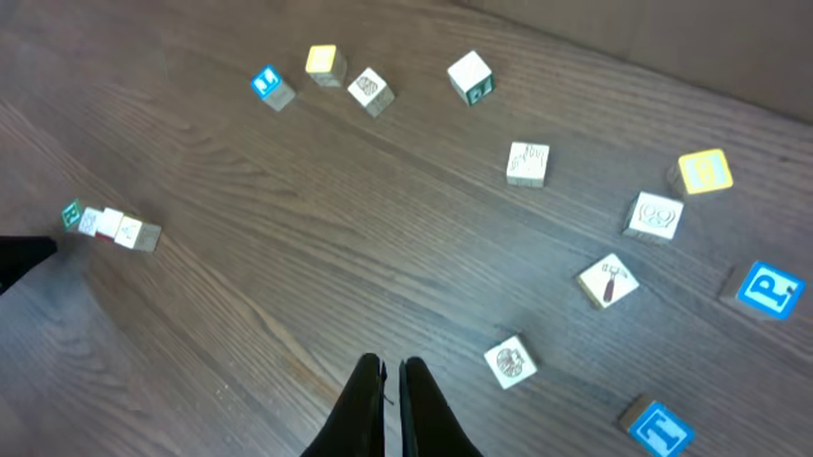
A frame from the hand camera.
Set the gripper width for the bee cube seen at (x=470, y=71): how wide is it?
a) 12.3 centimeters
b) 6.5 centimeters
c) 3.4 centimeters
c
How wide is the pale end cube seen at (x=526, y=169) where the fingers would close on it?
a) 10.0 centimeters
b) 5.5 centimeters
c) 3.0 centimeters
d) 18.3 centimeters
c
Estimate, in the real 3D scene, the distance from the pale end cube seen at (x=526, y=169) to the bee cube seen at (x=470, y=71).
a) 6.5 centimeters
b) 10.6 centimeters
b
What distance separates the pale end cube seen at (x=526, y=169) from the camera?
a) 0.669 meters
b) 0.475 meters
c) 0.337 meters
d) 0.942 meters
c
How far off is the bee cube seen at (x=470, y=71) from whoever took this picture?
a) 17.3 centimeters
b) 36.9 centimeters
b
